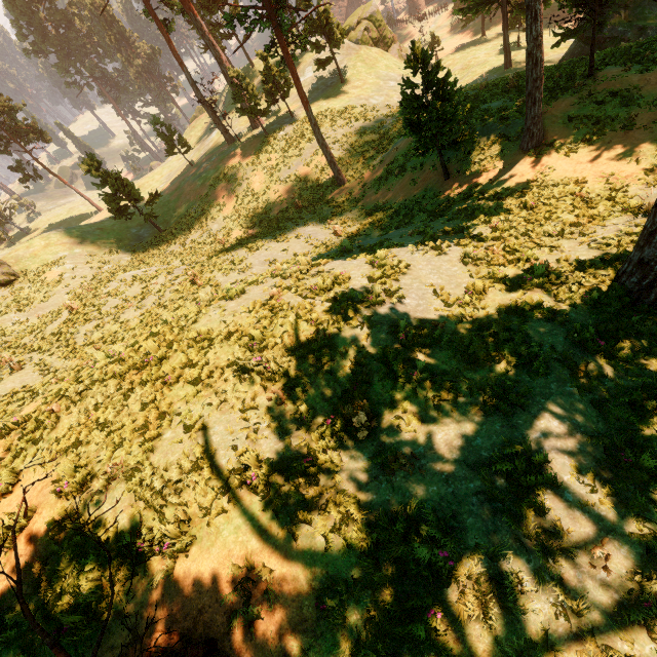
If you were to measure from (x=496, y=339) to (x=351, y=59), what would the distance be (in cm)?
4612

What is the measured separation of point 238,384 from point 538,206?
11982mm

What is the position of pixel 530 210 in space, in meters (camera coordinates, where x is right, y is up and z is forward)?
(7.33, 4.27, 11.93)

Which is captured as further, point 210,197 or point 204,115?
point 204,115

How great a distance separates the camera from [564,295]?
7773 mm

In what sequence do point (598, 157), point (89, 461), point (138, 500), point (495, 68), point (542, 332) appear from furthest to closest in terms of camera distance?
point (495, 68) > point (598, 157) > point (542, 332) > point (89, 461) > point (138, 500)

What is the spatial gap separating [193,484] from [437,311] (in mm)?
6479

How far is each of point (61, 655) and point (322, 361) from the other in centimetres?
523

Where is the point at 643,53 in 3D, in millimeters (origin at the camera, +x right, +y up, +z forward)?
(15355, 13401, 16031)

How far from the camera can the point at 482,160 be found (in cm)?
1638

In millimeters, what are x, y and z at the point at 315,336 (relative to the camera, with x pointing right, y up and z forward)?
(-292, -175, 7473)

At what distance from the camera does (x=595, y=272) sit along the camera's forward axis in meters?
8.23

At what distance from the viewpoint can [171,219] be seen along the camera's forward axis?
117ft

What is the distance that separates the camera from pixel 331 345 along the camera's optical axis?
7352 mm

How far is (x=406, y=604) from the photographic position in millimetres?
4020

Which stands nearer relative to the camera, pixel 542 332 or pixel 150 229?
pixel 542 332

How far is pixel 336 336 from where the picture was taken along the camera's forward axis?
7.52 meters

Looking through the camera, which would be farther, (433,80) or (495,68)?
(495,68)

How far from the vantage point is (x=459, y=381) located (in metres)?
6.47

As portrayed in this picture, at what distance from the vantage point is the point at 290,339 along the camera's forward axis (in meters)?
7.60

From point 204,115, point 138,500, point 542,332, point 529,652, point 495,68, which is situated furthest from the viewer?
point 204,115

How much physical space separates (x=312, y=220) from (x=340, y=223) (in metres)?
2.90

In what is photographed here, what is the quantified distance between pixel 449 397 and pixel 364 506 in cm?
258
